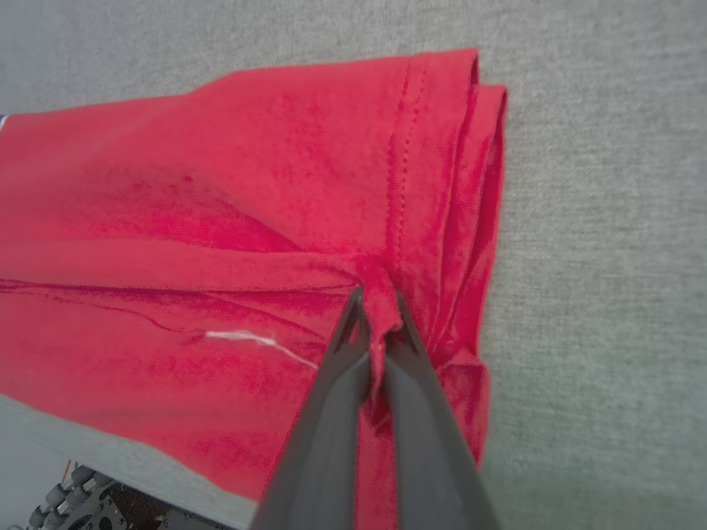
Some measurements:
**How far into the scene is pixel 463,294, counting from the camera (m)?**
0.097 metres

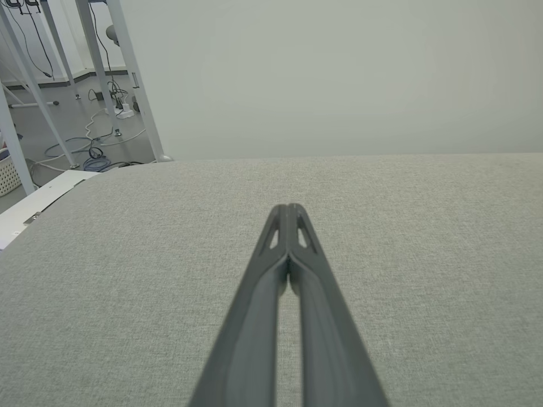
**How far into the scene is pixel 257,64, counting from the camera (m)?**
0.575 metres

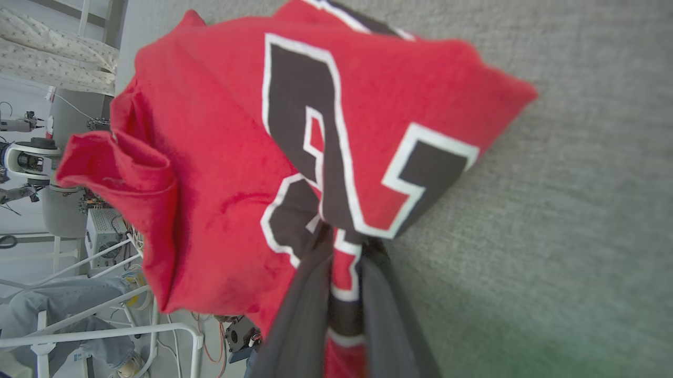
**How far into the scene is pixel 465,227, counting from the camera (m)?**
0.074 metres

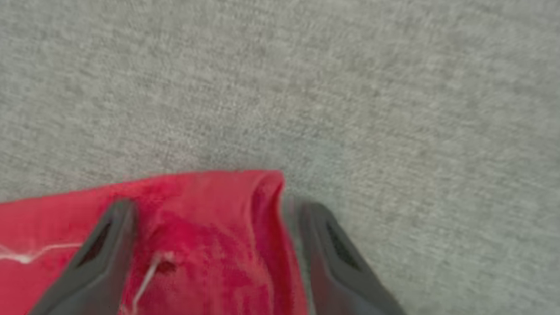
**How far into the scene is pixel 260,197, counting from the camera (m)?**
0.098 metres

